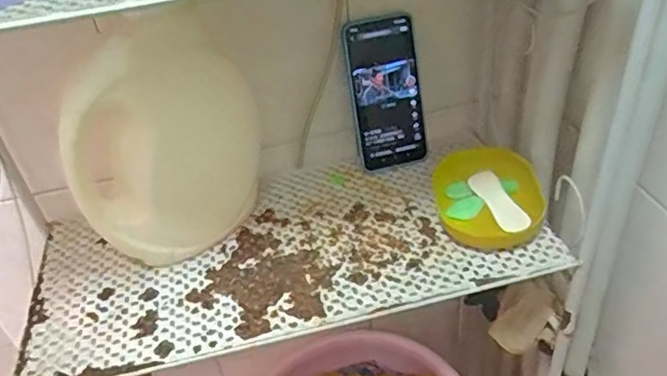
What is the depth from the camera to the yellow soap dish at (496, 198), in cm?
61.7
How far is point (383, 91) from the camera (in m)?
0.653
